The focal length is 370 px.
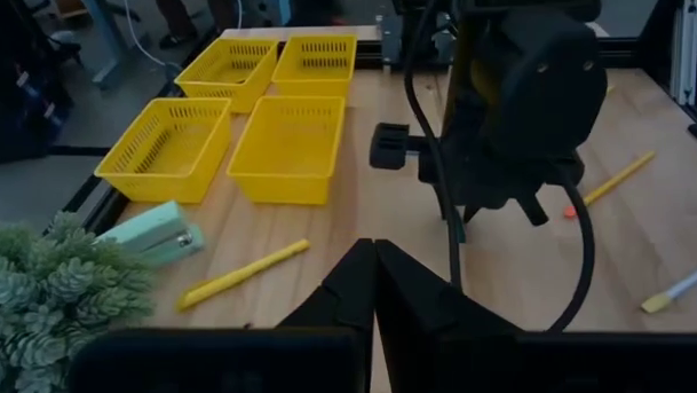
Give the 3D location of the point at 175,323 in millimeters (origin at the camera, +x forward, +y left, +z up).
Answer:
(330, 156, -114)

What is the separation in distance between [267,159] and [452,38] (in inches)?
15.33

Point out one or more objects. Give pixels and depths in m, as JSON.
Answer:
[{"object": "yellow bins", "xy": [277, 191], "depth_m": 0.403}]

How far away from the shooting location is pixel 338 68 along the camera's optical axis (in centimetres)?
63.3

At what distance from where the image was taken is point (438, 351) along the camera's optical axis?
0.187ft

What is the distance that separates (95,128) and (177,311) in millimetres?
2133

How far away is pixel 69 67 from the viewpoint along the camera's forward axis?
2512 millimetres

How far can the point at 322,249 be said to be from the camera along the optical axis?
1.250ft

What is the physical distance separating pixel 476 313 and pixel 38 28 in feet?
9.634

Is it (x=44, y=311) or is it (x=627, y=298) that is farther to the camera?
(x=627, y=298)

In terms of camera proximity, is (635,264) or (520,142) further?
(635,264)

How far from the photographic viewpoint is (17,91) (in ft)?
5.686

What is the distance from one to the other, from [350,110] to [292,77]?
12.2 cm

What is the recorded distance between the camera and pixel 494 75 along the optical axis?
0.215 meters

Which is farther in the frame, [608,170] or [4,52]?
[4,52]

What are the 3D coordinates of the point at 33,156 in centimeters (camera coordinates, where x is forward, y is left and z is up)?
(182.2, 157.6, 20.0)

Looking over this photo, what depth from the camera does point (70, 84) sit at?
7.765ft

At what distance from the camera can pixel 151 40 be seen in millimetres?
2763
